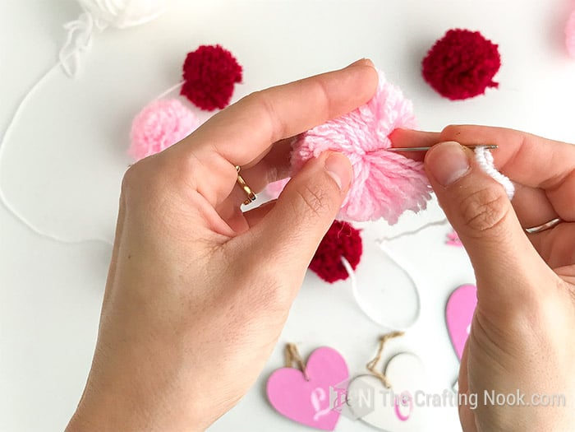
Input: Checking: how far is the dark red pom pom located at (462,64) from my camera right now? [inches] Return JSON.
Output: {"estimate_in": 17.1}
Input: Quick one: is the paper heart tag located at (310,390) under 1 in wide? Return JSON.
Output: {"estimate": false}
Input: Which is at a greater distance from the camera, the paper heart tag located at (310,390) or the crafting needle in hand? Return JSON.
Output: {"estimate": "paper heart tag"}
